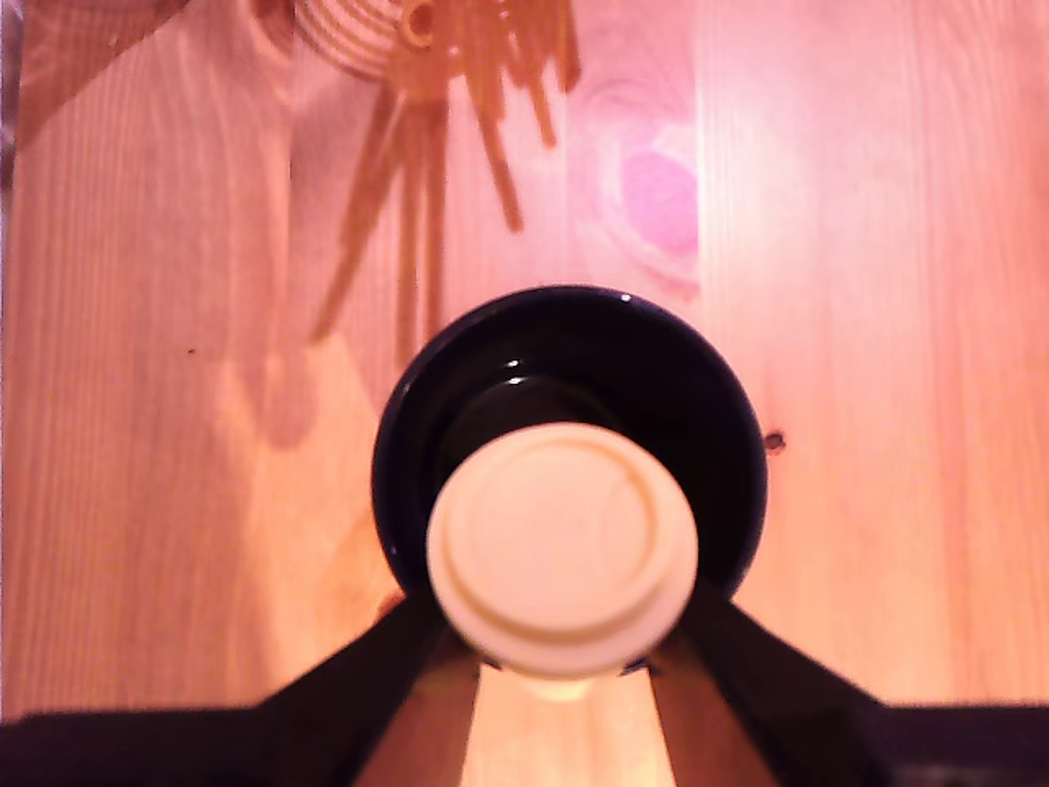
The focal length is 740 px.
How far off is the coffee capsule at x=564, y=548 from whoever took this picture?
Around 0.093 meters.
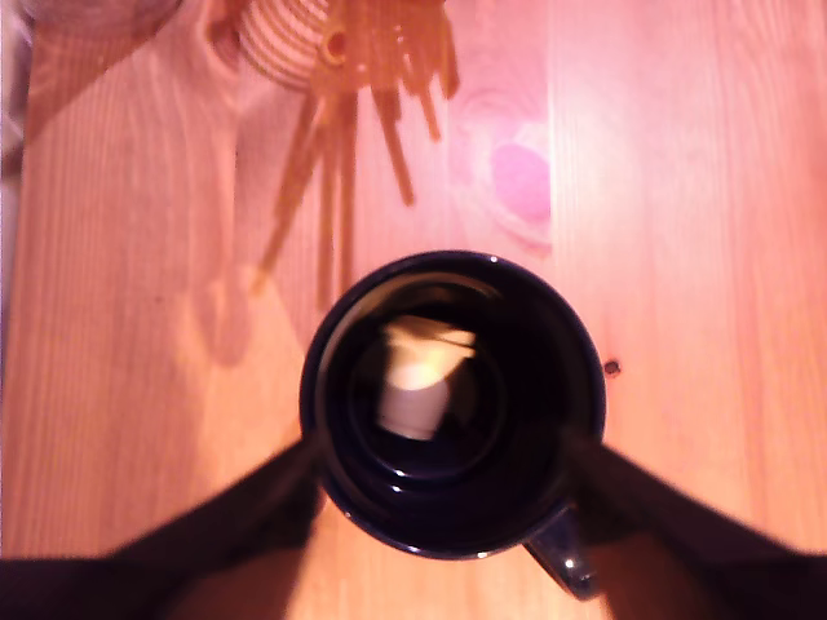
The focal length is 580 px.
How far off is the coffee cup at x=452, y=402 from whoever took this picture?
Around 0.220 meters.
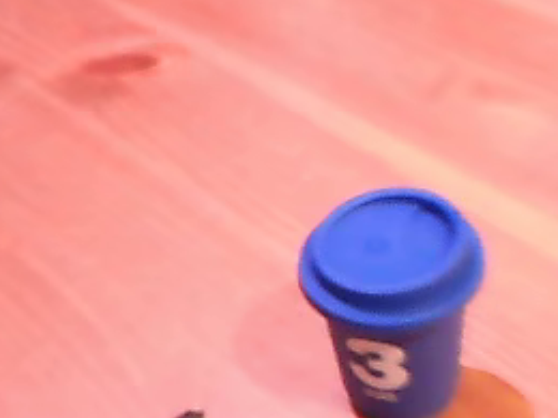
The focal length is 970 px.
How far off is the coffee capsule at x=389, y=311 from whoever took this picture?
Around 0.177 meters.
